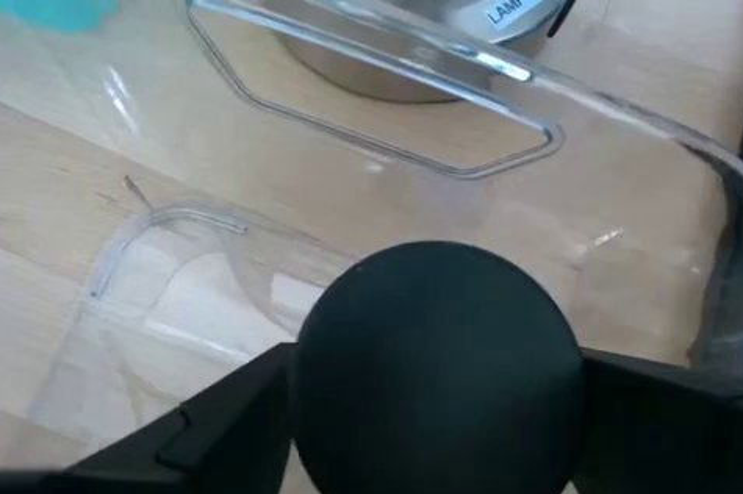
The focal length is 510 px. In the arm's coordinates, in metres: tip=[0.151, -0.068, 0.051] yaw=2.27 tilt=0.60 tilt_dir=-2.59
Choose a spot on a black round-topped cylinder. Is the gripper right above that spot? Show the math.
Black round-topped cylinder: pixel (437, 368)
Where the gripper would land: (420, 365)
Offset right in the image ≈ -0.004 m
Offset up in the image ≈ -0.003 m
Image right, in the arm's axes = (cos(yaw), sin(yaw)) = (cos(2.27), sin(2.27)) = (-0.644, 0.765)
Image up, in the arm's axes = (-sin(yaw), cos(yaw)) = (-0.765, -0.644)
Move = offset right × image right + offset up × image up = -0.004 × (-0.644, 0.765) + (-0.003) × (-0.765, -0.644) = (0.005, -0.001) m
New position = tip + move = (0.151, -0.068) + (0.005, -0.001) = (0.156, -0.069) m
Length of the move = √(0.005² + (-0.001)²) = 0.005 m
Lined up (within 0.02 m)? 0.005 < 0.02, so yes
